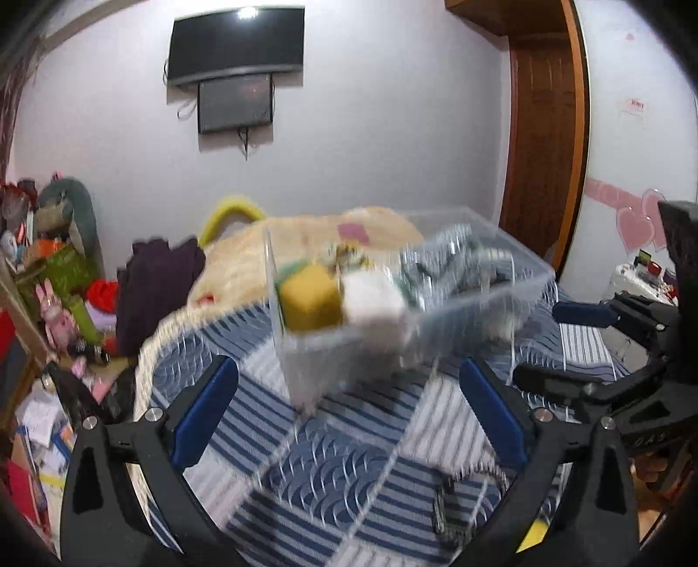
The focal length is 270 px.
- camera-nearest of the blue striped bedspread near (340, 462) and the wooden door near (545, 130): blue striped bedspread
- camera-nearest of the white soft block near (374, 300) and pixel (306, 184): white soft block near (374, 300)
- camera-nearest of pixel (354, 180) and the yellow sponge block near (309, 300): yellow sponge block near (309, 300)
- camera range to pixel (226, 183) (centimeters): 129.5
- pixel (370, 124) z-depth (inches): 56.1
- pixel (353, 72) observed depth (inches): 47.9
